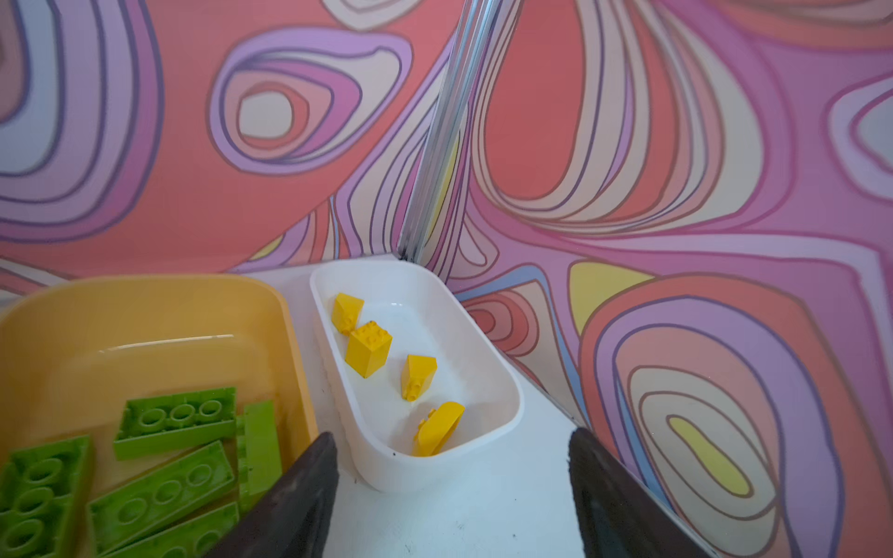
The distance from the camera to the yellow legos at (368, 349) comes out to 12.4 inches.
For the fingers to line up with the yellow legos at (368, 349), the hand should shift 3.1 inches left.
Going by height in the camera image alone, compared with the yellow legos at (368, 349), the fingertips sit lower.
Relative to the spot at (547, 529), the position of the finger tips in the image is higher.
